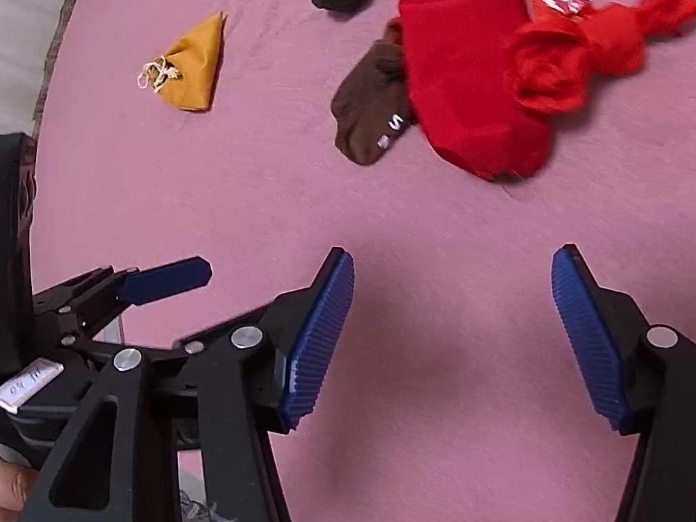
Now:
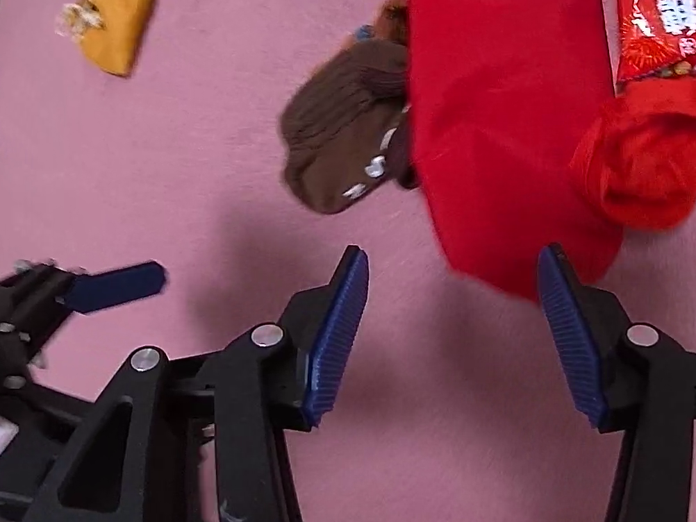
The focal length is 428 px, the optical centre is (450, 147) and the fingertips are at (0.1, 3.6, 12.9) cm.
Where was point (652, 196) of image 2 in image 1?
[544, 88]
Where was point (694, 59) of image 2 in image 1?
[583, 13]
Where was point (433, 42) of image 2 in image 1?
[416, 36]
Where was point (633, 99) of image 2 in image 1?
[518, 34]
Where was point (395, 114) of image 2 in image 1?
[403, 86]
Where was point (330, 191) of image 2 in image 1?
[368, 146]
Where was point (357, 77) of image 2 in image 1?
[376, 66]
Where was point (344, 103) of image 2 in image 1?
[370, 83]
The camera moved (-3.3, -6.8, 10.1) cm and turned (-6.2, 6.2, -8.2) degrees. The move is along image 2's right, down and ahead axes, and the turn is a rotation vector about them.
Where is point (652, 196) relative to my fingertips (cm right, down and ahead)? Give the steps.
In image 1: (544, 88)
Lens distortion: noticeable, but triangulation still works here
Without the rotation = (544, 88) rotated by (6.2, -6.2, 8.2) degrees = (509, 52)
Shift in y = 52 - 196 = -144 px
Pixels from centre = 52 - 147 = -95 px
Depth = (focal length × move down - pixels from centre × move ahead) / shift = (428 × (-6.8) - (-95) × 10.1) / (-144) = (-2910.4 - (-959.5)) / (-144) = -1950.9 / (-144) = 13.5 cm
Right of the camera ≈ 7.0 cm
Down from the camera ≈ 1.7 cm
Offset = (right, down, depth) - fingertips = (7.0, 1.7, 13.5) - (0.1, 3.6, 12.9) = (6.9, -1.9, 0.6) cm
Between the fingers? no
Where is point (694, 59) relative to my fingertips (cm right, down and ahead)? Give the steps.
In image 1: (583, 13)
Lens distortion: too large to triangulate
Estimated depth ≈ 16.2 cm
Right of the camera ≈ 10.7 cm
Down from the camera ≈ -3.8 cm
Offset = (right, down, depth) - fingertips = (10.7, -3.8, 16.2) - (0.1, 3.6, 12.9) = (10.6, -7.4, 3.3) cm
Between the fingers? no
